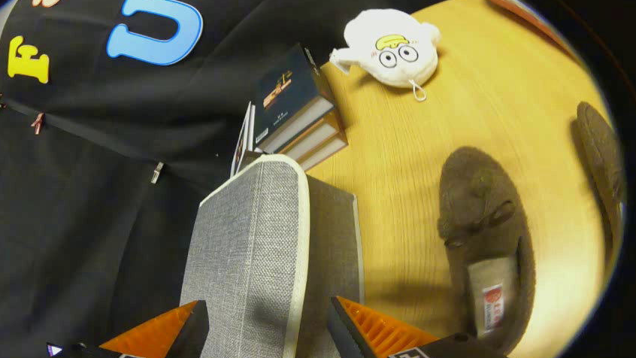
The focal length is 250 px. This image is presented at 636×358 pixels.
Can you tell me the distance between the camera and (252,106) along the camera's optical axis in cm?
54.0

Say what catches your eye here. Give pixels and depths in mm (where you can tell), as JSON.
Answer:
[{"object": "grey fabric storage box", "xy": [335, 262], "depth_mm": 264}, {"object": "brown furry shoe", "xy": [484, 240]}, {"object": "wooden table", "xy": [404, 171], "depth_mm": 341}, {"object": "white plush toy", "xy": [395, 47], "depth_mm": 310}, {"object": "white-trimmed lid", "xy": [247, 262], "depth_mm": 202}]

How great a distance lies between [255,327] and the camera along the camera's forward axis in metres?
0.16

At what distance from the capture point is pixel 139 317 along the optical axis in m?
0.66

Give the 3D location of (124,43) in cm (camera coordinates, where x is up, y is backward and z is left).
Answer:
(54.3, -48.9, 57.2)

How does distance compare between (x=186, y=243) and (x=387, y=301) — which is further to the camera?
(x=186, y=243)

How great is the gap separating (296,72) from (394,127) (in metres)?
0.22

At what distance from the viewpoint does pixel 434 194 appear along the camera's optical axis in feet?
0.97

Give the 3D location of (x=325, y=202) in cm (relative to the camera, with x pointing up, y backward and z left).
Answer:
(-3.2, -29.3, -0.9)

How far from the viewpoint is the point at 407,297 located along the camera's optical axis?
257 mm

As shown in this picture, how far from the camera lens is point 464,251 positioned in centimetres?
22.9

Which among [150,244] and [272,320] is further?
[150,244]

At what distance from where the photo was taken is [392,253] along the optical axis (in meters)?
0.30

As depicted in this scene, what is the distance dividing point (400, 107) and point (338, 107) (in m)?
0.16

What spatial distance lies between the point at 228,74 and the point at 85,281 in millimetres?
1084

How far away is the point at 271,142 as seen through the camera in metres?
0.42

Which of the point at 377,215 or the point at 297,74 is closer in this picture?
the point at 377,215

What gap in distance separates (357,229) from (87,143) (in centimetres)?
122.7
